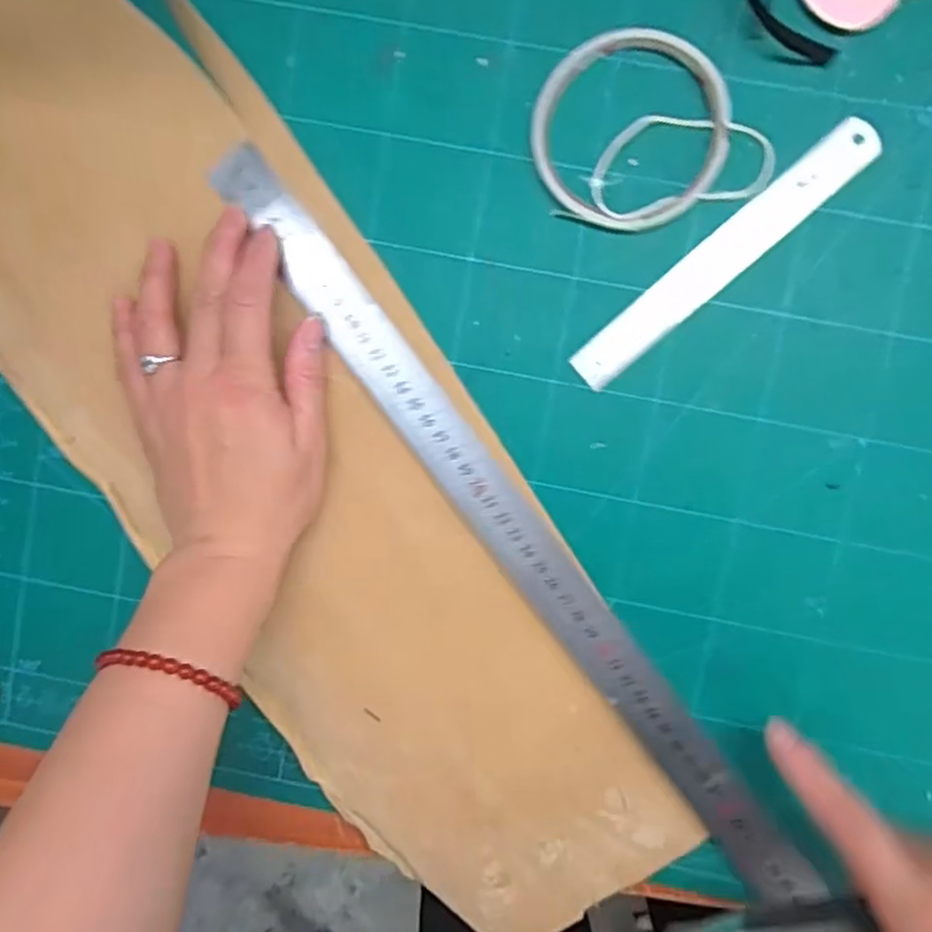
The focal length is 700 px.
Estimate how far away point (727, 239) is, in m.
0.328
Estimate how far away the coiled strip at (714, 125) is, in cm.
32.5
